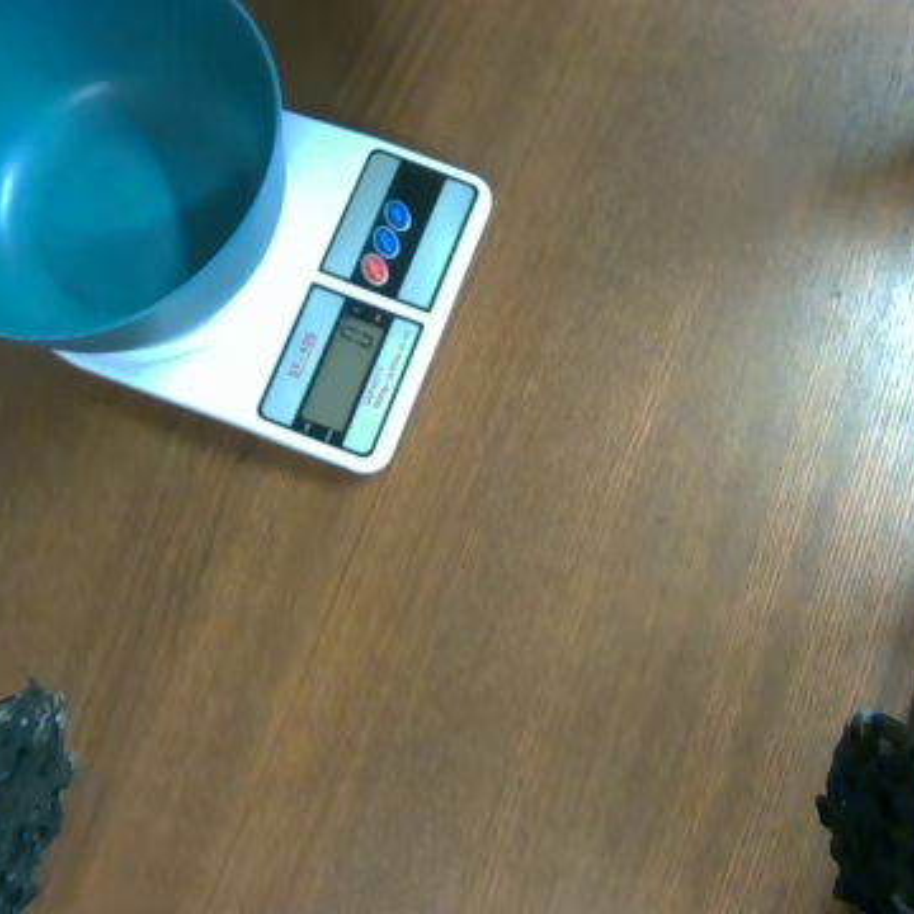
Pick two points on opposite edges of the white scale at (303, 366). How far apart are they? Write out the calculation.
Actual span ~ 15.3 cm
Opposite edges: (223, 421), (336, 127)
Span in pixels = sqrt((336 - 223)**2 + (421 - 127)**2) = 315 px
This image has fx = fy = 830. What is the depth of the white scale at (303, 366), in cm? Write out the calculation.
Distance = focal length * actual span / span in pixels = 830 * 15.3 / 315 = 40.3 cm
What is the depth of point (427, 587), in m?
0.37
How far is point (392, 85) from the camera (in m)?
0.43
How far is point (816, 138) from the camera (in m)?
0.40
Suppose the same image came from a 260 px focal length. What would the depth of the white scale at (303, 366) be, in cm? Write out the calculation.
Distance = focal length * actual span / span in pixels = 260 * 15.3 / 315 = 12.6 cm
